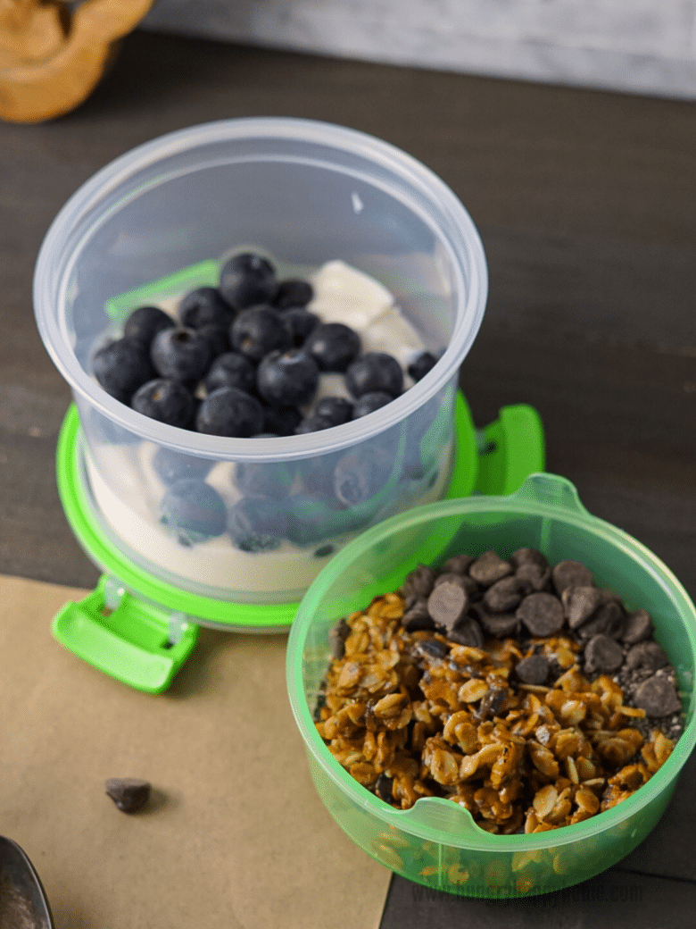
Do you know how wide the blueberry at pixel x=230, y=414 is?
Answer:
0.016 m.
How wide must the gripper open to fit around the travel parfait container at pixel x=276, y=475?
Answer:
0.127 m.
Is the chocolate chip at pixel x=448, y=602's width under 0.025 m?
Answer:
Yes.
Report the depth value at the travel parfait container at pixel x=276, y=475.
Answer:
0.353 m.
